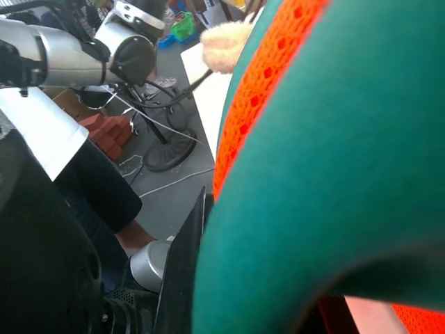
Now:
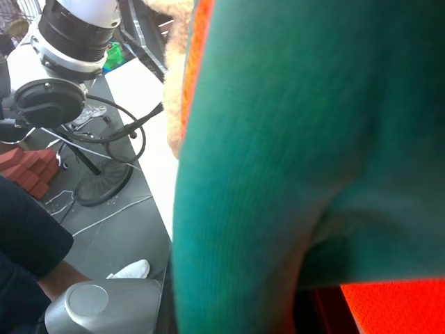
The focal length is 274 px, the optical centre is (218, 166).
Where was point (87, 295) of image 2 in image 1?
[159, 255]
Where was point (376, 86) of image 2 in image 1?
out of view
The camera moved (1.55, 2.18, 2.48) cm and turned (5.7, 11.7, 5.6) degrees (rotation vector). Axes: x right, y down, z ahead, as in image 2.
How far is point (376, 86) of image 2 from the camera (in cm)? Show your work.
In image 1: out of view, so can't triangulate
Depth ≈ 4.8 cm
